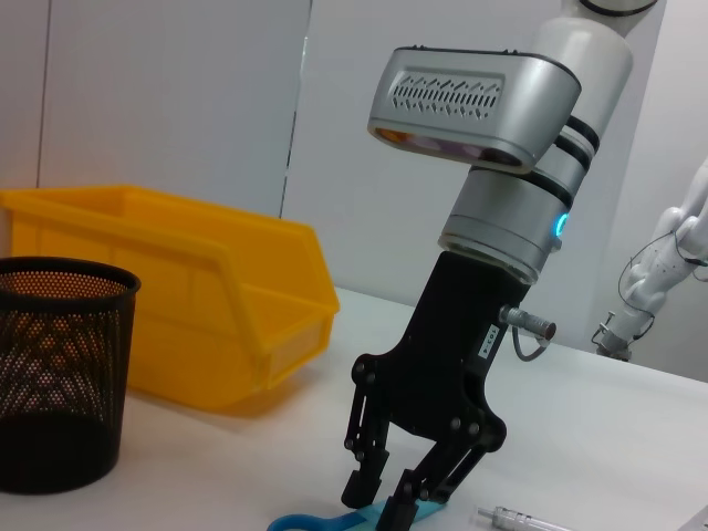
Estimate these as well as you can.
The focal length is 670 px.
Depth comparison between the surface at (180, 446) and the surface at (677, 332): which is farther?
=> surface at (677, 332)
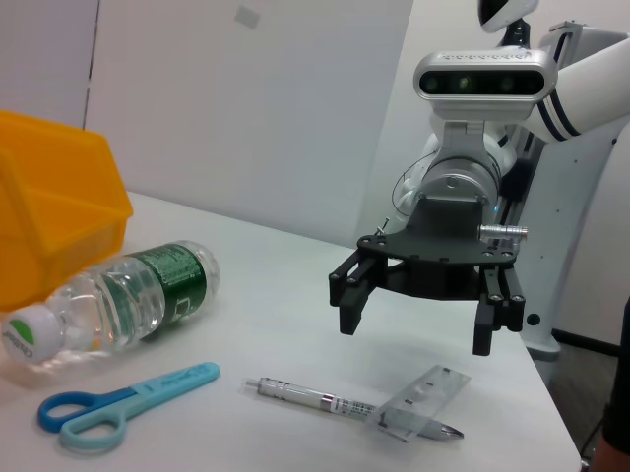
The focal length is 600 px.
Depth comparison between the surface at (247, 222) and the surface at (531, 420): which is farther?
=> surface at (247, 222)
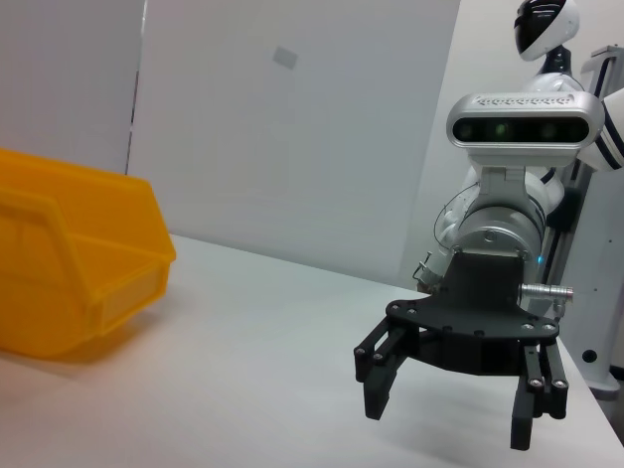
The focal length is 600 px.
Depth comparison between the surface at (557, 23) and the surface at (213, 319): which is farther?
=> surface at (557, 23)
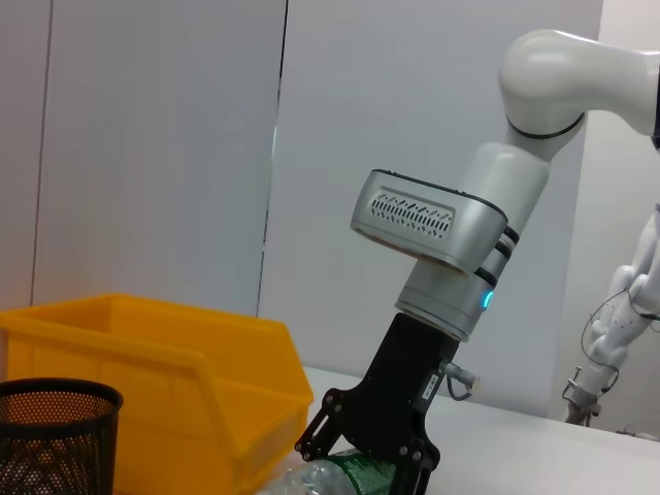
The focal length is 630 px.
Depth comparison between the surface at (43, 327) and the surface at (65, 408): which is farther?
=> surface at (43, 327)
